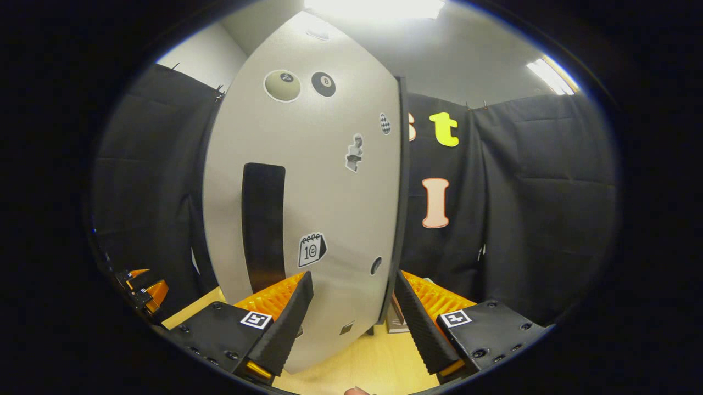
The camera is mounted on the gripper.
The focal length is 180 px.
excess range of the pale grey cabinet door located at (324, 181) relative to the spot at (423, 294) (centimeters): 10.6
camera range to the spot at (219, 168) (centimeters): 11.0
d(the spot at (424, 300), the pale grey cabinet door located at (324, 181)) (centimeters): 17.2
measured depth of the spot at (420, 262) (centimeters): 83.7
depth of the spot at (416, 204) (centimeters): 81.9
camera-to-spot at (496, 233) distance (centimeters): 67.7
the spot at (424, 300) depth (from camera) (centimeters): 9.2
